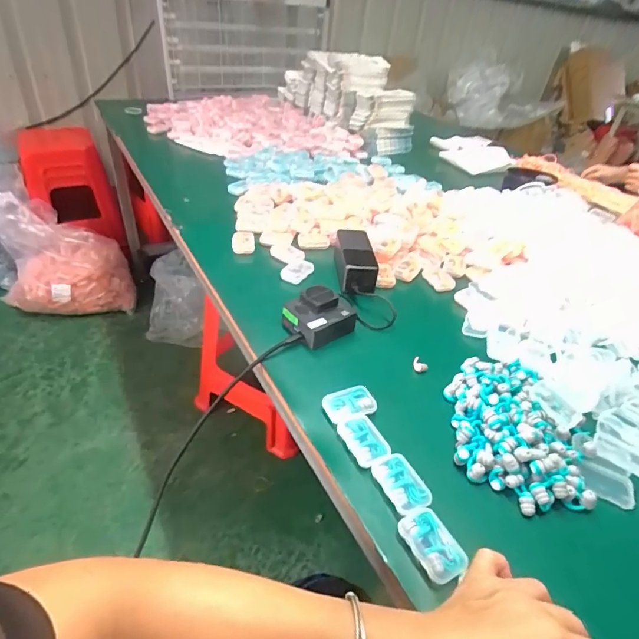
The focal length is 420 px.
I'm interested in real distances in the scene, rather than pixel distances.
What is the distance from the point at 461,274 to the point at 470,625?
0.555 meters

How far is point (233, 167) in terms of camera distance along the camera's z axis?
0.998 metres

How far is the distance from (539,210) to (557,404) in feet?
2.008

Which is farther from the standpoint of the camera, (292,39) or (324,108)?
(292,39)

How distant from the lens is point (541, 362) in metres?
0.544

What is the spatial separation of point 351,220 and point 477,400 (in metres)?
0.454

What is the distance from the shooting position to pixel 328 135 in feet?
3.890

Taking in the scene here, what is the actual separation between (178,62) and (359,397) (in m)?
1.561

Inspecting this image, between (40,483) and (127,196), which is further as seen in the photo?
(127,196)

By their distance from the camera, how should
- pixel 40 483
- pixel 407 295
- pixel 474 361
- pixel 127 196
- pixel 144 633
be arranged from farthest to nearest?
pixel 127 196 → pixel 40 483 → pixel 407 295 → pixel 474 361 → pixel 144 633

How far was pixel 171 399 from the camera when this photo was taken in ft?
4.546

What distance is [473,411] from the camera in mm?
463

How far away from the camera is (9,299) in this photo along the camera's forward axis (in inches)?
68.85

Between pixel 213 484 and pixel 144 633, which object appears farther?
pixel 213 484

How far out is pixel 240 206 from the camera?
85.7cm

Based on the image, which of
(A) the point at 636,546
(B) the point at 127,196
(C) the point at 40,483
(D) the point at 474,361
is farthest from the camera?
(B) the point at 127,196

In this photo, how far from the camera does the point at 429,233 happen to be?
787 mm

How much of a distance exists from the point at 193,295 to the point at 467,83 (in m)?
1.926

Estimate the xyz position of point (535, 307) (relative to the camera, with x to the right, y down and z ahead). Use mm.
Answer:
(322, -18, 629)

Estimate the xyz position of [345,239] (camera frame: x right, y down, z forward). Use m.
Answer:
(0.045, -0.138, 0.732)

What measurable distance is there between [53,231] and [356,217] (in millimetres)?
1447

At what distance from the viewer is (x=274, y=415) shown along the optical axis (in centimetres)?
123.5

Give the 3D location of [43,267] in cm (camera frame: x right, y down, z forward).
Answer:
(-107.9, -20.4, 165.2)
